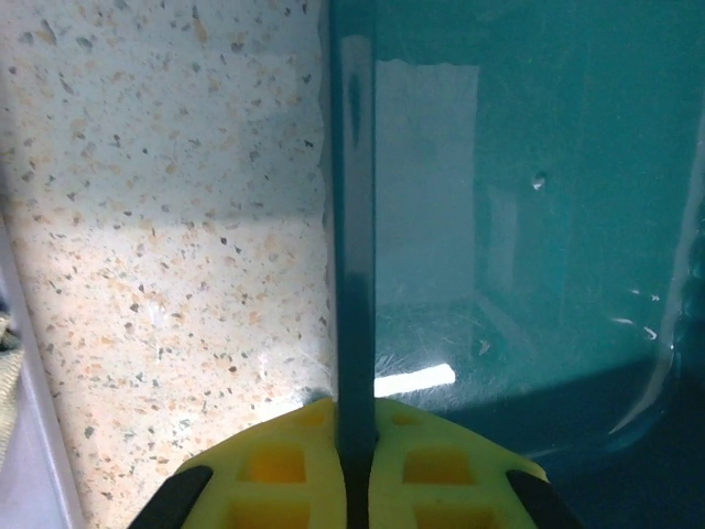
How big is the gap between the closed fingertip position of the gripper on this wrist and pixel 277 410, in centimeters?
7.1

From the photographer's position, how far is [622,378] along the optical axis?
6.76 inches

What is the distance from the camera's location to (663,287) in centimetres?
16.4

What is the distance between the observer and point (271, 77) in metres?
0.127

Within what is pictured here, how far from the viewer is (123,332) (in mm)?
141

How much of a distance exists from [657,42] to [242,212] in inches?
5.72

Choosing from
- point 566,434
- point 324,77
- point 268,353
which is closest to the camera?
point 324,77

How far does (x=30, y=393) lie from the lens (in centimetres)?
13.3

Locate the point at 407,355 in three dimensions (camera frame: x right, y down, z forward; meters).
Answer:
(0.019, 0.031, 0.148)

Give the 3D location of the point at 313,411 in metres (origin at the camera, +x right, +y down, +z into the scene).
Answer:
(-0.007, 0.028, 0.081)

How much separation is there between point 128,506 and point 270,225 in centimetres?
11.8

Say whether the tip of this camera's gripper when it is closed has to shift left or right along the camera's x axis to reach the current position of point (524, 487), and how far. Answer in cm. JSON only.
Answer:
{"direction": "right", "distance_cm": 2.2}

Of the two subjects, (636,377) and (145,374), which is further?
(636,377)

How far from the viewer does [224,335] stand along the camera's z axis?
0.146 m

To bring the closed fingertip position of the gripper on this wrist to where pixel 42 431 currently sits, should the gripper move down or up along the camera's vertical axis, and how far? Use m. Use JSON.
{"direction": "down", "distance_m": 0.020}

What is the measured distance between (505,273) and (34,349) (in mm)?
155

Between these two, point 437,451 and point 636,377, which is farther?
point 636,377

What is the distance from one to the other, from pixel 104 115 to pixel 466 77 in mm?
107

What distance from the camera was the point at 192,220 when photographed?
135 millimetres

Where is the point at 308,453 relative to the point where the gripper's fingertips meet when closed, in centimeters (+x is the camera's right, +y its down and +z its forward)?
(-0.8, -0.4, -2.5)

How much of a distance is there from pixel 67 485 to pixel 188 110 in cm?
13.4

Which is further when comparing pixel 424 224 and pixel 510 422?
pixel 510 422

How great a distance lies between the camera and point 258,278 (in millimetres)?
142

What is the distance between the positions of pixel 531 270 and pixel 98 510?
0.588ft

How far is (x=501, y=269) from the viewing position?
5.78 inches

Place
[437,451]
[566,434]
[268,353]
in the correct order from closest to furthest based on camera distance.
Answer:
1. [437,451]
2. [268,353]
3. [566,434]

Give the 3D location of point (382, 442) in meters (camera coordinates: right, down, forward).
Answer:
(0.005, 0.029, 0.070)
